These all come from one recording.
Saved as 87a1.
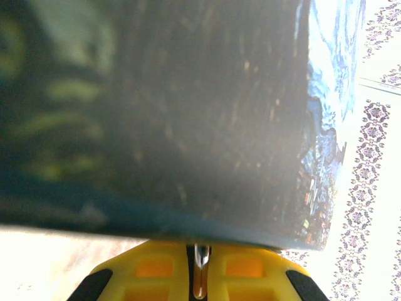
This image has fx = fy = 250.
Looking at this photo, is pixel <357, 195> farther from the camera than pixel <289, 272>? yes
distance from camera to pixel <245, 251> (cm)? roughly 7.2 centimetres
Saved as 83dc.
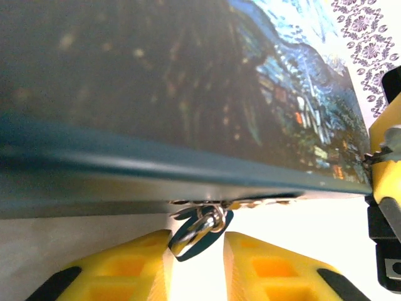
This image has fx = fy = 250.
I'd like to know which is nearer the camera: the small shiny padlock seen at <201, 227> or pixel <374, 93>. the small shiny padlock seen at <201, 227>
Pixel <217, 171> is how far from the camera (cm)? roughly 4.5 centimetres
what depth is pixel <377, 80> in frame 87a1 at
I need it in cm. roughly 66.8 centimetres
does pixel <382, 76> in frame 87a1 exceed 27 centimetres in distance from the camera yes
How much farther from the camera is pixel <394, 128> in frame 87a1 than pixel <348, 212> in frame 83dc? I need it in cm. 36.3 centimetres
